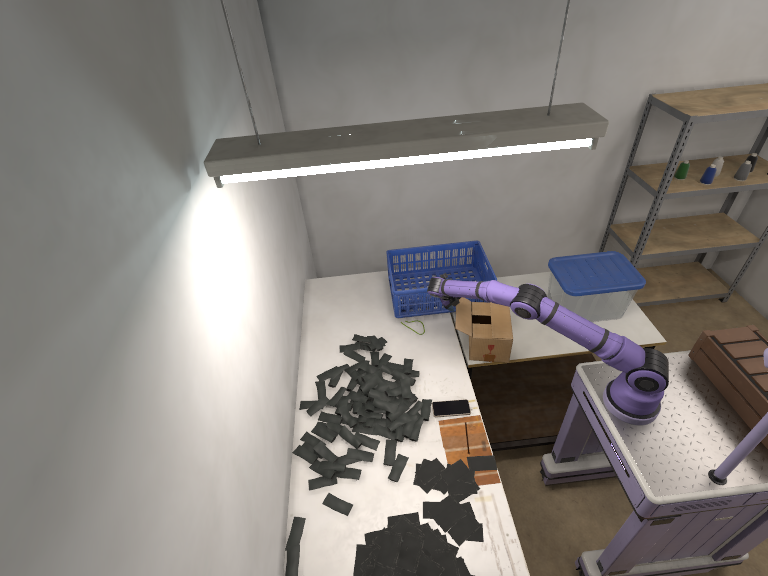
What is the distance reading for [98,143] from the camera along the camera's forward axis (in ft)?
2.258

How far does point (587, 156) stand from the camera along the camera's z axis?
2.851 m

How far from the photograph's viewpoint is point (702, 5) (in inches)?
91.91

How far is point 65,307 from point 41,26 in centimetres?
38.7

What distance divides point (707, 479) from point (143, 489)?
1645mm

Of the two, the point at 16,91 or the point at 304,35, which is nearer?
the point at 16,91

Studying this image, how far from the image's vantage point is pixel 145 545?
0.695 meters

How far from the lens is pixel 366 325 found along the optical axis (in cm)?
232.7

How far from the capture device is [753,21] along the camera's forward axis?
2.410m

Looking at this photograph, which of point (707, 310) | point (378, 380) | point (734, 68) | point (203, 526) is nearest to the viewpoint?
point (203, 526)

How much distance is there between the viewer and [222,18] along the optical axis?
1482 millimetres

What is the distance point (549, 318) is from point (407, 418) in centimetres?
74.3

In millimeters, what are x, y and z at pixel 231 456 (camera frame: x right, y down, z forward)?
(-396, 438, 1115)

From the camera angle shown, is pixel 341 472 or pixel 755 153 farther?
pixel 755 153

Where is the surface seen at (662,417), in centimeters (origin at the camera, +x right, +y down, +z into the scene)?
(103.0, 47.9, 158.6)

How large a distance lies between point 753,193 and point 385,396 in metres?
3.192

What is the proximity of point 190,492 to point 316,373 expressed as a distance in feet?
4.046

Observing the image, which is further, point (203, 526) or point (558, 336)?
point (558, 336)

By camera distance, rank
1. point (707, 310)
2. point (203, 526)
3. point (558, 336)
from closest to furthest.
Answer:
1. point (203, 526)
2. point (558, 336)
3. point (707, 310)

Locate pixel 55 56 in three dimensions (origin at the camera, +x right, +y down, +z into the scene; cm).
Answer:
(-46.6, -32.9, 60.9)

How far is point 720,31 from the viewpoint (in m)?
2.428

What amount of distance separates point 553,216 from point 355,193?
1458mm

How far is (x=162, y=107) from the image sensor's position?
3.069 ft
